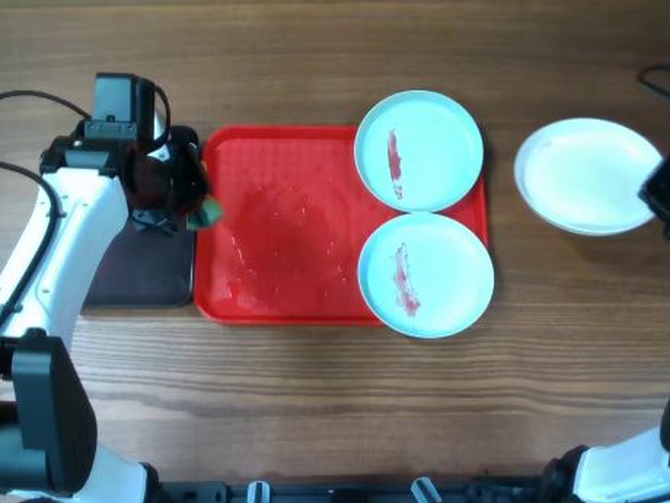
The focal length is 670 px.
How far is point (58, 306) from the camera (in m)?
0.47
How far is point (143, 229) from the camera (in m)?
0.77
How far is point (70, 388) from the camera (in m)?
0.45
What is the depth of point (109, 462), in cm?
60.1
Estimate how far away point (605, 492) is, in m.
0.62
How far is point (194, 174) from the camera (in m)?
0.75
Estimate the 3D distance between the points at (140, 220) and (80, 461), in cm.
35.1
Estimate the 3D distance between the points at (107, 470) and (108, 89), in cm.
35.4
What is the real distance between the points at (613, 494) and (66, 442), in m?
0.48
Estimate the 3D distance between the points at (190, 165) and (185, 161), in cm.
0.7
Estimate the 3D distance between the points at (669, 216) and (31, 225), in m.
0.65
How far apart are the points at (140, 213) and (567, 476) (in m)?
0.55
